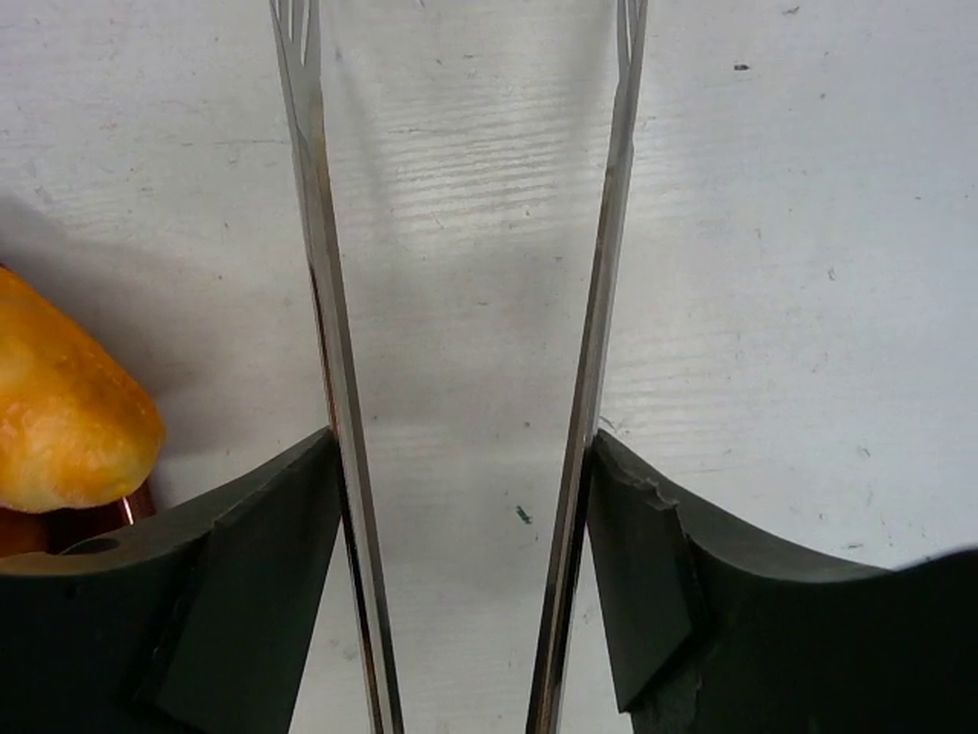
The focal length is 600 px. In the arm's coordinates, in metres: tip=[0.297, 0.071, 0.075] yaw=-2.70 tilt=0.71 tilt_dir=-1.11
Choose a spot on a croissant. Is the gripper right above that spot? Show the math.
Croissant: at (80, 427)
Going straight down, the gripper lands at: (474, 392)
Error right in the picture ~ -0.089 m
Error up in the picture ~ 0.007 m (measured in the arm's xy plane; from this camera angle, the point appears below the landing spot)
Picture right, in the arm's axes = (cos(yaw), sin(yaw)) = (cos(-2.70), sin(-2.70)) = (-0.904, -0.427)
Picture up, in the arm's axes = (-sin(yaw), cos(yaw)) = (0.427, -0.904)
Move = error right * picture right + error up * picture up = -0.089 * (-0.904, -0.427) + 0.007 * (0.427, -0.904) = (0.083, 0.032) m
Target = tip + move = (0.297, 0.071) + (0.083, 0.032) = (0.380, 0.103) m
Distance to move = sqrt(0.083**2 + 0.032**2) = 0.089 m
Lined up (within 0.02 m)? 0.089 >= 0.02, so no
